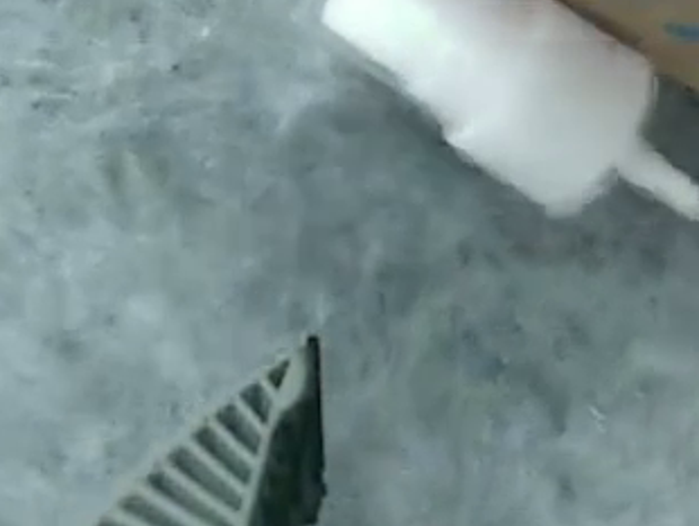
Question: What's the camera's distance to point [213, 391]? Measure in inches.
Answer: 5.6

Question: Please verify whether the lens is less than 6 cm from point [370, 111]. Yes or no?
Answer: no

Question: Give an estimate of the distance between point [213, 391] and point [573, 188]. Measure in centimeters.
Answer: 5.7

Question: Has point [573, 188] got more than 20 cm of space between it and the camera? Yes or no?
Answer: no

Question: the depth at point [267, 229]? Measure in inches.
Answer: 5.5

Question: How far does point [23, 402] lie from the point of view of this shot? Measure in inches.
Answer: 5.5

